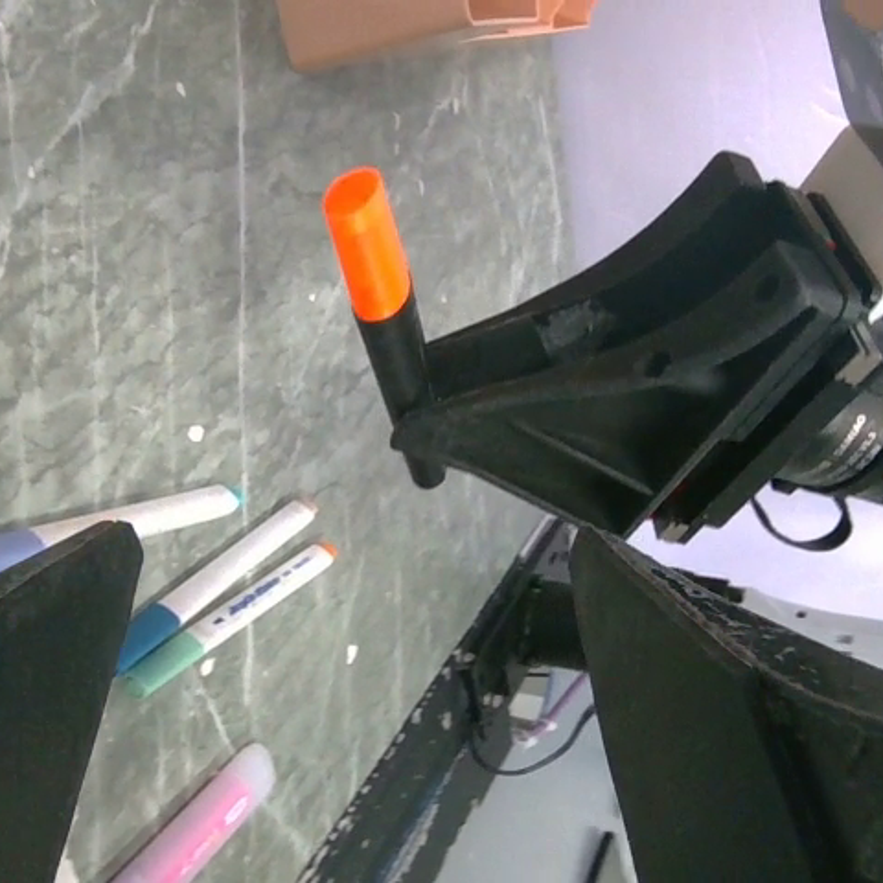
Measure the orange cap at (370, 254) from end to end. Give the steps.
Physical span ≈ 3.9 cm
Edges: (346, 174), (389, 316)
Span in the image = √((389 - 346)² + (316 - 174)²) = 148 px
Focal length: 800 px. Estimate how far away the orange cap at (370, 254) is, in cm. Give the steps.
Distance = focal length · physical span / span in the image = 800 · 3.9 / 148 = 21.1 cm
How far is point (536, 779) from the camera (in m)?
0.635
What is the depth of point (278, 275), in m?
0.353
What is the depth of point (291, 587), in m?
0.350
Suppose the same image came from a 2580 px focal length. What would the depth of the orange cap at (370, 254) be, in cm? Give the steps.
Distance = focal length · physical span / span in the image = 2580 · 3.9 / 148 = 68.0 cm
